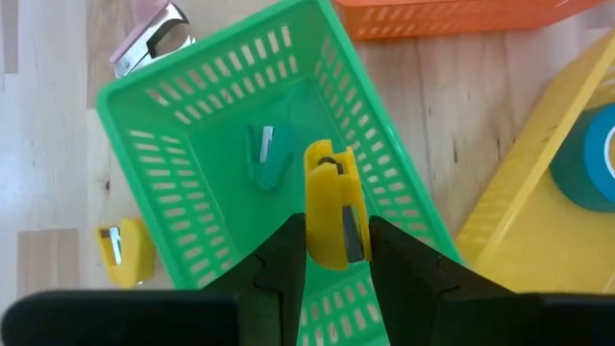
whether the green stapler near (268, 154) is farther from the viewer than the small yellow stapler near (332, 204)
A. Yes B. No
A
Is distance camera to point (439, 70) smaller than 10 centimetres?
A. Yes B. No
B
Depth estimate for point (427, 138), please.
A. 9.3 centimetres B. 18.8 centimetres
B
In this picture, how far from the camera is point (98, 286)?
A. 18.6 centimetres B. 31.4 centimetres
A
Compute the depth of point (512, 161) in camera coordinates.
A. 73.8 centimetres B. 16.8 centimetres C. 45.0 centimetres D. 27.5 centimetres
B
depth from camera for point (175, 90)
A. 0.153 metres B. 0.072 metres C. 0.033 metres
A
